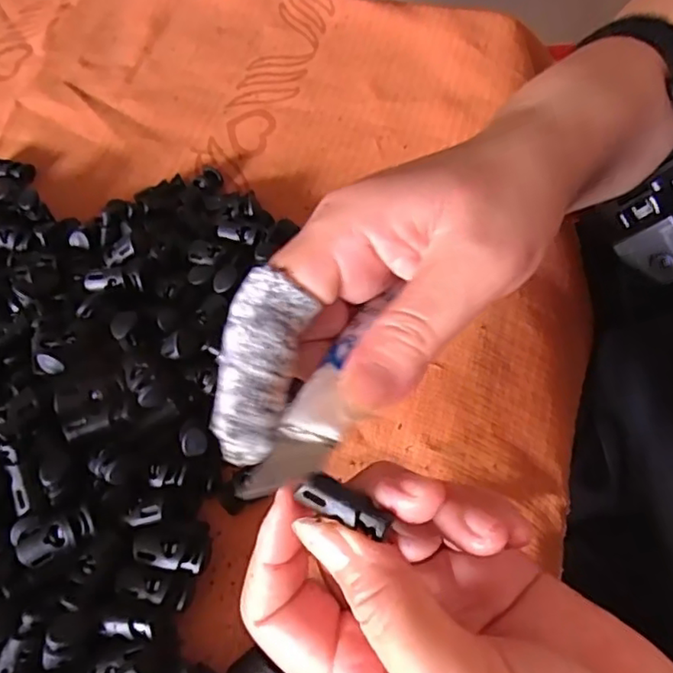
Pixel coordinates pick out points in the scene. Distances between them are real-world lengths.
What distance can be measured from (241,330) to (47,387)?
0.113 m

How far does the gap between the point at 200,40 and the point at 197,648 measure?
352 millimetres

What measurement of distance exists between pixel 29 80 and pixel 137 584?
0.319 m

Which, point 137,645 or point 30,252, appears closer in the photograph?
point 137,645

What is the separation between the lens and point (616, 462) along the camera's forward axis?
0.311 m

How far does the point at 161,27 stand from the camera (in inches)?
15.70

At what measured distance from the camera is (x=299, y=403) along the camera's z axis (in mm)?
175

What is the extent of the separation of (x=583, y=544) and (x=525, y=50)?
294mm

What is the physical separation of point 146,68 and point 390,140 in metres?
0.169

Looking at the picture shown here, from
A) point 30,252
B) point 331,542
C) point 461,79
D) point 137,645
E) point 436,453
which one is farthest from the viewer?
point 461,79

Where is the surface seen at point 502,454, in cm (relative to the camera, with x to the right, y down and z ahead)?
(7.1, 5.0, 25.8)

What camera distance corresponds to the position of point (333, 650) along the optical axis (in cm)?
16.8

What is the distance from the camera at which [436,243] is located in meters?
0.174

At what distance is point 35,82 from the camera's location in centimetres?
37.3

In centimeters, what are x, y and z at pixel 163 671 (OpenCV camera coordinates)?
(-5.7, 11.1, 20.4)

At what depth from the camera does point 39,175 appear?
34.0cm

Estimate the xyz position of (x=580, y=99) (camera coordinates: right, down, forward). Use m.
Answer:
(0.084, -0.082, 0.206)

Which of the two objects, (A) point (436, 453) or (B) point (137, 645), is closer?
(B) point (137, 645)

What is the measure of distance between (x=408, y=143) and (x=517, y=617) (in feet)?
0.825

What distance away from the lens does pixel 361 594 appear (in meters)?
0.157

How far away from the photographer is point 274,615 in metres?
0.174

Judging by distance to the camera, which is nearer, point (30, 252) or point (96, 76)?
point (30, 252)

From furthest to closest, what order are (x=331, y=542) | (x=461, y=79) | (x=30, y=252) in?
1. (x=461, y=79)
2. (x=30, y=252)
3. (x=331, y=542)
